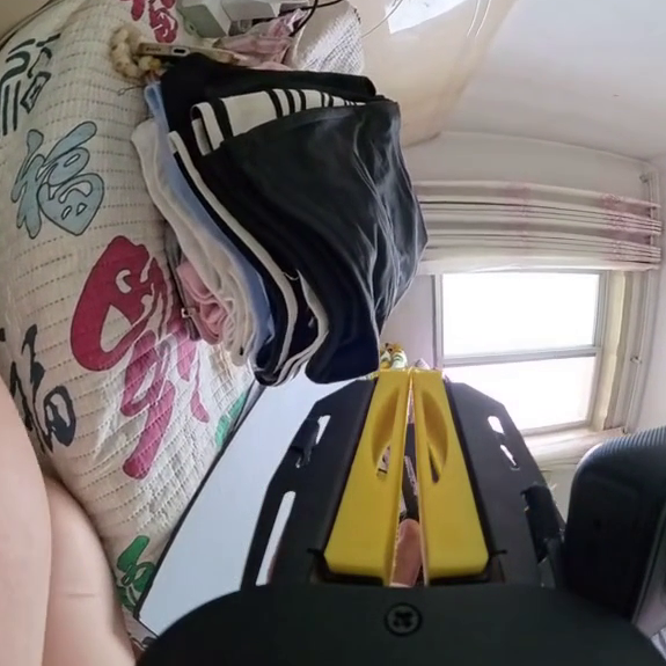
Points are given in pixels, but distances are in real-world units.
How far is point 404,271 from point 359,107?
12.89 inches

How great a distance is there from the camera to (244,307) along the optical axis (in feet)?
1.372

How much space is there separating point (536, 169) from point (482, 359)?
6.315ft

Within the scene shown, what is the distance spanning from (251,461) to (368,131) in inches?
25.84

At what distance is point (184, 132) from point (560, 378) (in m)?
3.803

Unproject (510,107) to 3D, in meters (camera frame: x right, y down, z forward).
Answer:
(1.193, -1.735, 1.857)

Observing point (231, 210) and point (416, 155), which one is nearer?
point (231, 210)

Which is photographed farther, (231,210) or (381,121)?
(381,121)

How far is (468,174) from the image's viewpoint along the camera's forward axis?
2.520m

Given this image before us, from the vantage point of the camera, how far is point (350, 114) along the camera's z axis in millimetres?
476

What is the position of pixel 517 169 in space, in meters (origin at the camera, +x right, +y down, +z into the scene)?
(1.557, -1.522, 2.408)

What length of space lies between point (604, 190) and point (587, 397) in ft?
7.684

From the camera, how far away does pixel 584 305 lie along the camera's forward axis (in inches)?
108.71

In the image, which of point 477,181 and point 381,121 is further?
point 477,181

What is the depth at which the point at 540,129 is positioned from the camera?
2.096 metres

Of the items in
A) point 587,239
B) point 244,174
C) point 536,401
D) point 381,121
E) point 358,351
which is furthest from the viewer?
point 536,401

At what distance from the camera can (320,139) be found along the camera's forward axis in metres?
0.380

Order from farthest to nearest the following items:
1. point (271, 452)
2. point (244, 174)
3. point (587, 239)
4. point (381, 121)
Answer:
1. point (587, 239)
2. point (271, 452)
3. point (381, 121)
4. point (244, 174)

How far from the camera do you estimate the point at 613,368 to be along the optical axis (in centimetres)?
268.3

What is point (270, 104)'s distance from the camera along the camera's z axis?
13.16 inches

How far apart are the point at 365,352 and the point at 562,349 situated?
11.246ft

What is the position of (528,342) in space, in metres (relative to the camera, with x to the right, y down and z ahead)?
(2.008, 0.066, 2.949)

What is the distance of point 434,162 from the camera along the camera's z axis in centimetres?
257.2
